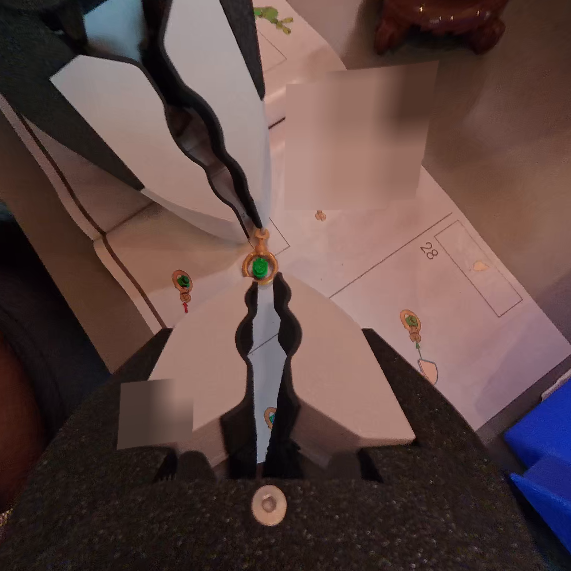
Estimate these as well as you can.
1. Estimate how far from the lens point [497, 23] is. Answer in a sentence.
It's roughly 0.179m from the lens.
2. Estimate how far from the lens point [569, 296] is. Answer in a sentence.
It's roughly 0.167m from the lens.
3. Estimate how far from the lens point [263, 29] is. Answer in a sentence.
It's roughly 0.189m from the lens.
